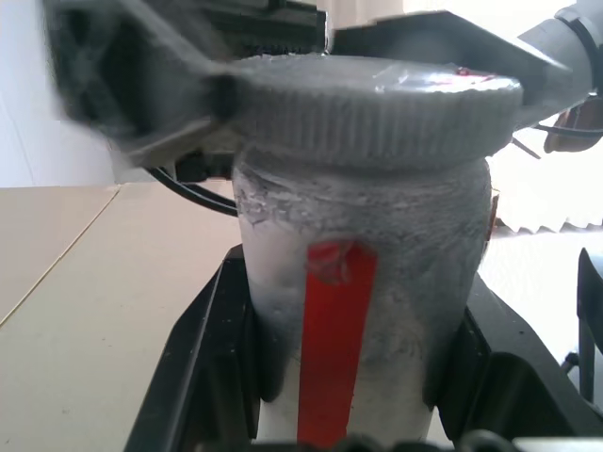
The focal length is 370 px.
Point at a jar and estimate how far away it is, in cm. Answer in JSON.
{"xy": [364, 311], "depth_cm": 5.7}
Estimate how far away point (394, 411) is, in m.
0.068
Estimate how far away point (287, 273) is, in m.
0.058
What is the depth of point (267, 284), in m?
0.061
